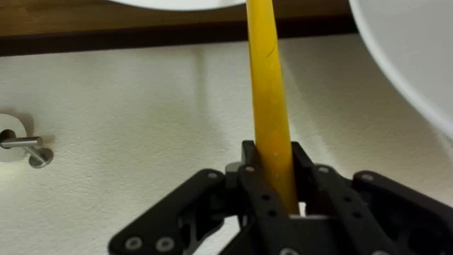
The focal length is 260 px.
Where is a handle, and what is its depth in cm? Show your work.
Position in the image: (269, 88)
Endpoints: (253, 109), (285, 105)
Apparent span = sqrt((285 - 253)^2 + (109 - 105)^2) = 32 px
Actual span: about 2.0 cm
Depth = focal length * actual span / apparent span = 260 * 2.0 / 32 = 16.2 cm
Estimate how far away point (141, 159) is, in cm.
57.9
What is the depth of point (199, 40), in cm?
81.7
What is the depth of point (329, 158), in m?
0.567
